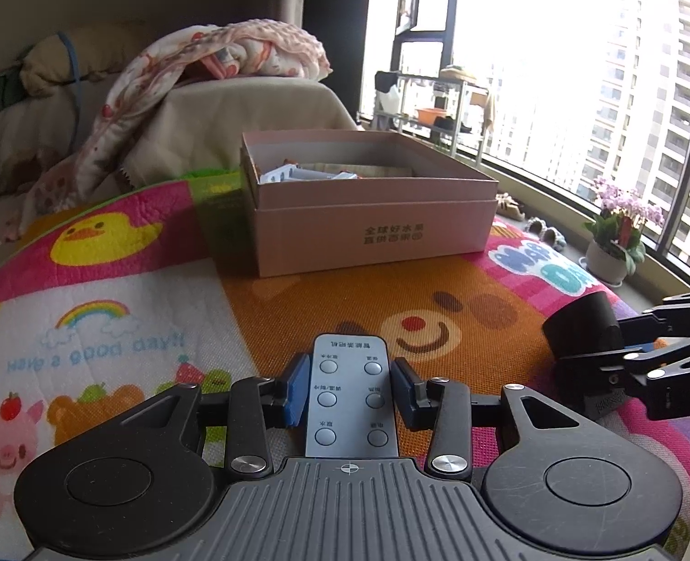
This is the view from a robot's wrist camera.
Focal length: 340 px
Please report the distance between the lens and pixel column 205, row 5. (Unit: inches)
about 30.1 in

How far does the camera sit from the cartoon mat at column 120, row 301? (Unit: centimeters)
about 19.6 cm

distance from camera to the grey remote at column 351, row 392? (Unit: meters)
about 0.136 m

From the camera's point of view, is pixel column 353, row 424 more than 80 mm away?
yep

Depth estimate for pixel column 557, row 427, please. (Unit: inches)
about 2.8 in

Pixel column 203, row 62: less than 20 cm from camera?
nope

